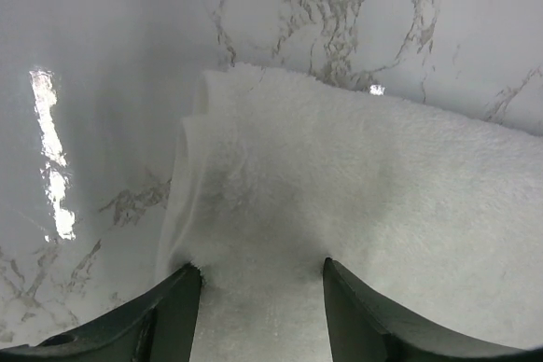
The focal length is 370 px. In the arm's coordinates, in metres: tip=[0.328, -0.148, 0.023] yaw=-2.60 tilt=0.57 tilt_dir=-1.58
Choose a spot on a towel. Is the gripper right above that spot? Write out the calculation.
Towel: pixel (299, 172)
Spot straight below the gripper: (255, 266)
Offset right in the picture ≈ 0.017 m
Offset up in the picture ≈ 0.039 m
Picture right, in the arm's axes = (cos(yaw), sin(yaw)) = (cos(-2.60), sin(-2.60)) = (-0.857, -0.516)
Picture up, in the arm's axes = (-sin(yaw), cos(yaw)) = (0.516, -0.857)
Move = offset right × picture right + offset up × picture up = 0.017 × (-0.857, -0.516) + 0.039 × (0.516, -0.857) = (0.006, -0.042) m
New position = tip + move = (0.328, -0.148) + (0.006, -0.042) = (0.334, -0.190) m
Length of the move = √(0.006² + (-0.042)²) = 0.042 m
Lined up (within 0.02 m)? 0.042 ≥ 0.02, so no
